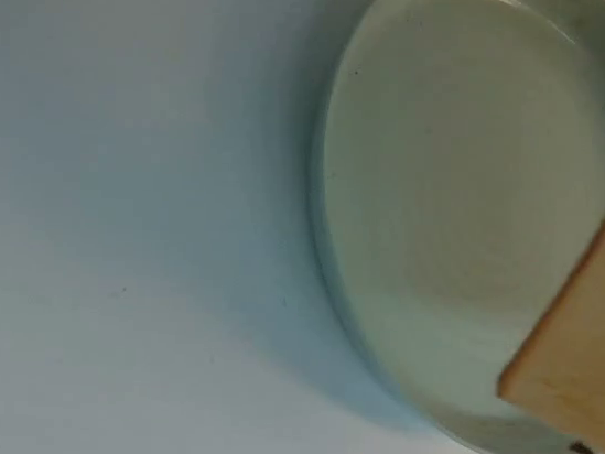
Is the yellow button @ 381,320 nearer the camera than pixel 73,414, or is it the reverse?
I can't see the yellow button here.
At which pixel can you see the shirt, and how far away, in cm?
I can't spot any shirt.
